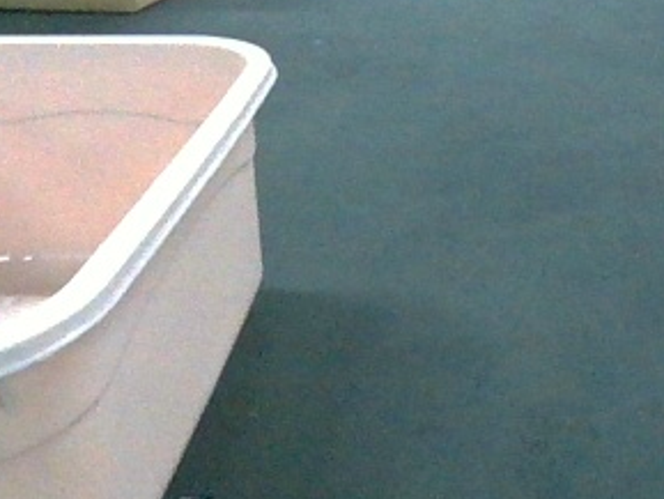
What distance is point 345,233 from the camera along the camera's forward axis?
2.189 ft

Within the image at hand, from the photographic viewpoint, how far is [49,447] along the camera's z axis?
12.33 inches

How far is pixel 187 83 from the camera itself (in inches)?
21.48

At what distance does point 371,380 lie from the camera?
19.54 inches

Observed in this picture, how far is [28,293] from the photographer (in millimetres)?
597

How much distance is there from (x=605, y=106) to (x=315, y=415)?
542 mm

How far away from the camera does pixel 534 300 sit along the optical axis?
22.10 inches

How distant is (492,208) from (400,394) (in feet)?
0.83

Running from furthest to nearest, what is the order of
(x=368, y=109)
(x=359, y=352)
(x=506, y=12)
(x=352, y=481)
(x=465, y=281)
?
(x=506, y=12) → (x=368, y=109) → (x=465, y=281) → (x=359, y=352) → (x=352, y=481)

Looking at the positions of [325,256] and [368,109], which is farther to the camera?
[368,109]

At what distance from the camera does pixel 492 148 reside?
806mm

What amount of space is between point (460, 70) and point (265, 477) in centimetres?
67.6

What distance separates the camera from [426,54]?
1.07m

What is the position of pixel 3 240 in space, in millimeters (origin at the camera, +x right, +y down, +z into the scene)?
(-193, -4, 597)

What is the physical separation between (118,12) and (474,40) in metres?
0.49

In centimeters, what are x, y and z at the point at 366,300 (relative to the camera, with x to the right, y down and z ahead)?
(2.2, 3.2, 57.8)

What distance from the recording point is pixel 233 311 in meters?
0.52

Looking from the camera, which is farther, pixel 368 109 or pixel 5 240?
pixel 368 109

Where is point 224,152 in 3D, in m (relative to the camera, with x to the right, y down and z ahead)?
(-0.046, -0.042, 0.426)

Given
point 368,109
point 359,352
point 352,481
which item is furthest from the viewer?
point 368,109

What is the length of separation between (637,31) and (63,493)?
38.73 inches

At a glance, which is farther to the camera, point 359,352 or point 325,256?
point 325,256

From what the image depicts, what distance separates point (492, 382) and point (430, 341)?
0.178 ft
